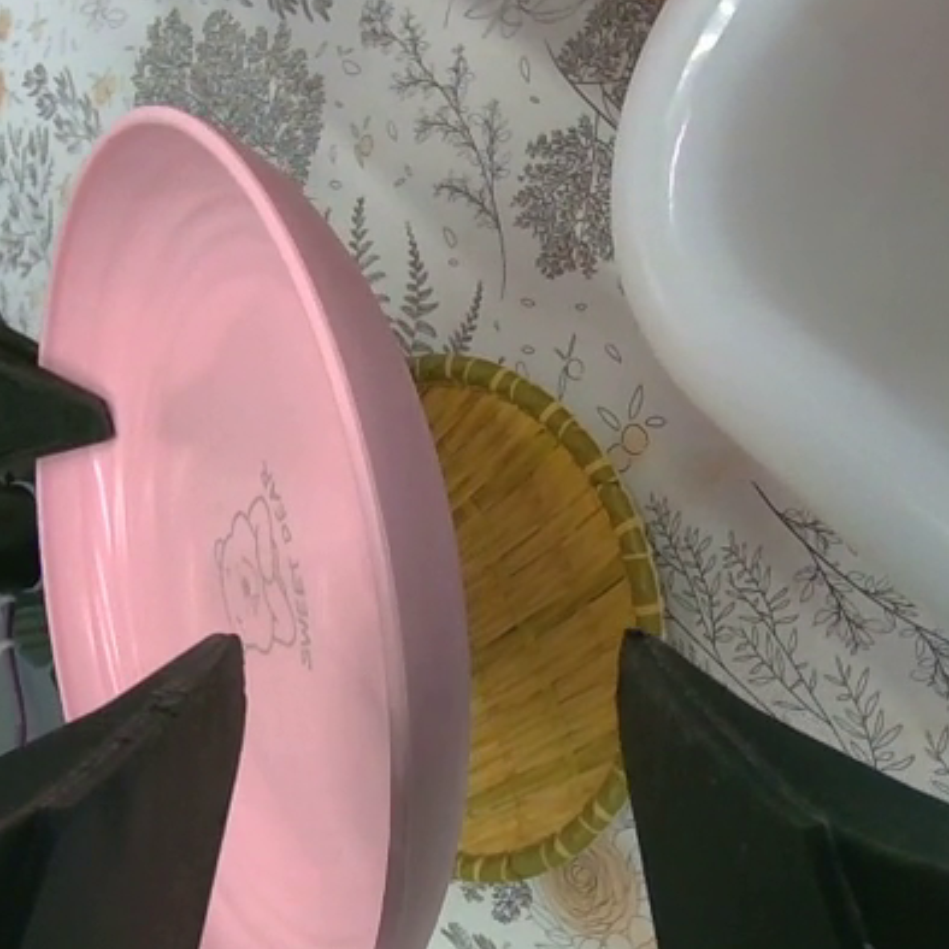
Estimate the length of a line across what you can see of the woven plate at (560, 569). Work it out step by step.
Real size ~ 14.6 cm
Edge pixels: (529, 382), (570, 859)
Size in the image = sqrt((570 - 529)**2 + (859 - 382)**2) = 479 px
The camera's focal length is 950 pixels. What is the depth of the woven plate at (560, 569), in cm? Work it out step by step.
Depth = focal length * real size / size in the image = 950 * 14.6 / 479 = 29.0 cm
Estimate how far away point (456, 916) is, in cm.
35.7
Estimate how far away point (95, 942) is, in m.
0.086
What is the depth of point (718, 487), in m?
0.272
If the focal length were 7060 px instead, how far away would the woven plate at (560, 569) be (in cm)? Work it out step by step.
Depth = focal length * real size / size in the image = 7060 * 14.6 / 479 = 215.2 cm
